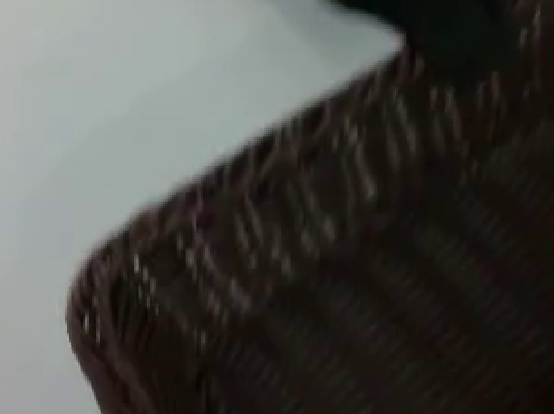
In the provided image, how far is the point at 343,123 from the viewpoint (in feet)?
1.39

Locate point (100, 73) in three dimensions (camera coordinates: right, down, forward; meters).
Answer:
(-0.083, -0.063, 0.525)

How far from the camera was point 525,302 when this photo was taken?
44.8cm

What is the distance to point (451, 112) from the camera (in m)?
0.46

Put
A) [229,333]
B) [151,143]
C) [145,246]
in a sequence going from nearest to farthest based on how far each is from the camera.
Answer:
[145,246]
[229,333]
[151,143]

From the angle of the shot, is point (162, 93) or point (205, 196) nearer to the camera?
point (205, 196)

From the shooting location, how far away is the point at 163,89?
0.52m

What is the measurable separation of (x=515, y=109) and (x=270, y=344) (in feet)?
0.49

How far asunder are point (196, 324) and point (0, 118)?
151 millimetres

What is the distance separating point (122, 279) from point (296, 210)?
76 millimetres

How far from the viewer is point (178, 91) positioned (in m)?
0.52

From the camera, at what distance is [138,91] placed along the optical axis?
519mm

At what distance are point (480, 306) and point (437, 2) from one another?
0.18 m

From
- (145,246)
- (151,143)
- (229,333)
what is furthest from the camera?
(151,143)

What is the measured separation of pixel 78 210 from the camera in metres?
0.49

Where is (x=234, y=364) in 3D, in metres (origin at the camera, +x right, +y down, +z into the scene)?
(-0.017, 0.063, 0.440)

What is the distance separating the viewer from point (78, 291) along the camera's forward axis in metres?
0.39

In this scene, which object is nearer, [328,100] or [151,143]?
[328,100]

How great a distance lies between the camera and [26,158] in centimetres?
50.4

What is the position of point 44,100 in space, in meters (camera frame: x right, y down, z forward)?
(-0.108, -0.050, 0.519)

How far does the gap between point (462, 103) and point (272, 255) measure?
0.337 feet

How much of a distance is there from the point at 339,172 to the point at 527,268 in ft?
0.30
